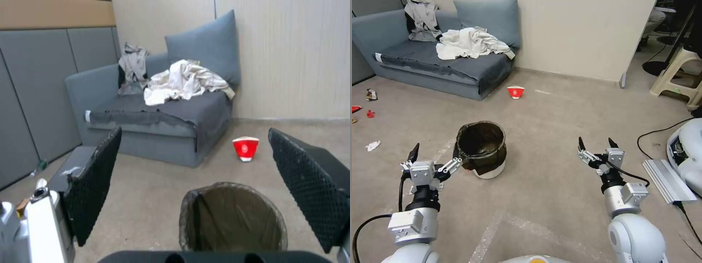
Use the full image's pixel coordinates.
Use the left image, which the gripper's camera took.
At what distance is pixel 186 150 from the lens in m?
1.133

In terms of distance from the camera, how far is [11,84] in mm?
1393

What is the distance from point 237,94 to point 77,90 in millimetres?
1492

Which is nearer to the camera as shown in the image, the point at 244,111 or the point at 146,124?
the point at 146,124

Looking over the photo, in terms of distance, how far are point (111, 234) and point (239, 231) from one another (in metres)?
0.577

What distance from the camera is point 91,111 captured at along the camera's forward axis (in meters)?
1.617

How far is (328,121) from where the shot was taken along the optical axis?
4.336 ft

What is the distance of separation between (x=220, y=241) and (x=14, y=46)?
1.806m

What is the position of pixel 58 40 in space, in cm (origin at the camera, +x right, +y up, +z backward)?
(-106.8, 64.8, -163.9)

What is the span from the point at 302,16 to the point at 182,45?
897 millimetres

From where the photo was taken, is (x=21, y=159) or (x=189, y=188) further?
(x=21, y=159)

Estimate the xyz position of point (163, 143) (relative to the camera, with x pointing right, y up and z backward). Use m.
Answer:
(-0.074, -0.051, -1.224)

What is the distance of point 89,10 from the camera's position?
1.844 meters

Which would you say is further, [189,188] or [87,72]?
[87,72]

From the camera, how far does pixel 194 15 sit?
162.5cm

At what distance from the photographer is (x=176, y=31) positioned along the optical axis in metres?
1.750

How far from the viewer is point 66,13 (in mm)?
1671
